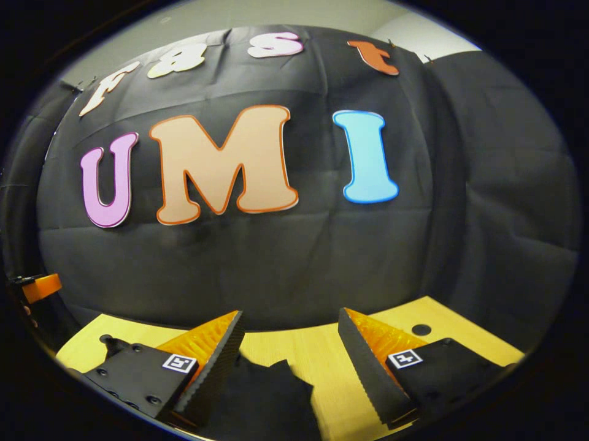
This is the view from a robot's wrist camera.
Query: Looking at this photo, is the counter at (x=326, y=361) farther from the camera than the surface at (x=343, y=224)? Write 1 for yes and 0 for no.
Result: 0
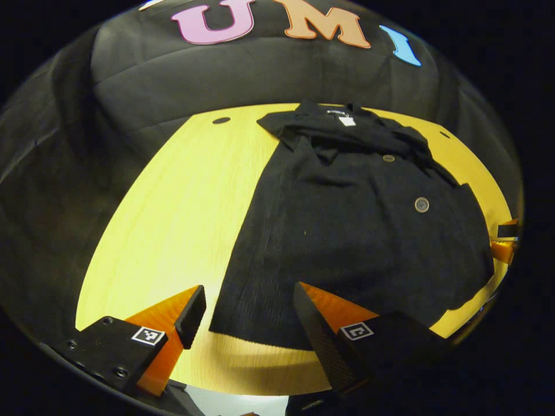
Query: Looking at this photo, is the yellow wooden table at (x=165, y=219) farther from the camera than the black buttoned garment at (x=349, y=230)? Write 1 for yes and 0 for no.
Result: 1
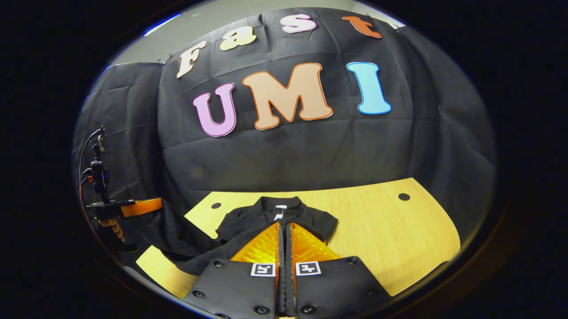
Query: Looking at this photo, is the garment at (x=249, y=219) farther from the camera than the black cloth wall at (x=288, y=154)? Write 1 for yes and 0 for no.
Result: 0
